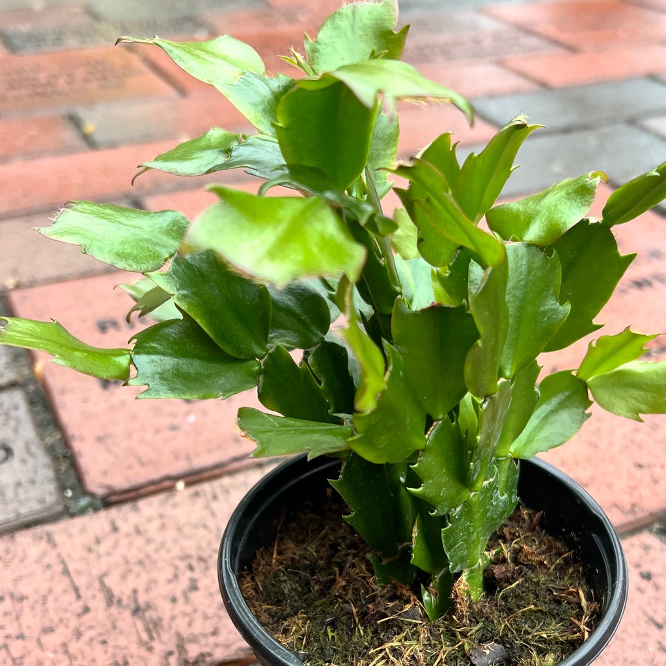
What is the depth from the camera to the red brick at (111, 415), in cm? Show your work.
Edge pixels: (100, 275), (185, 480)
True size parallel to the image plane: about 10.1 cm
Apparent size = sqrt((185 - 100)^2 + (480 - 275)^2) = 222 px
Focal length: about 960 px
Depth = focal length * true size / apparent size = 960 * 10.1 / 222 = 43.7 cm
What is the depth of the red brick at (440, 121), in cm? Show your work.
Edge pixels: (400, 129), (498, 129)
True size parallel to the image plane: about 7.0 cm
Apparent size = 498 - 400 = 98 px
Depth = focal length * true size / apparent size = 960 * 7.0 / 98 = 68.6 cm
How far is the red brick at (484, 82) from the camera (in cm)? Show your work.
Edge pixels: (419, 69), (536, 87)
True size parallel to the image plane: about 9.6 cm
Apparent size = sqrt((536 - 419)^2 + (87 - 69)^2) = 118 px
Depth = focal length * true size / apparent size = 960 * 9.6 / 118 = 78.1 cm
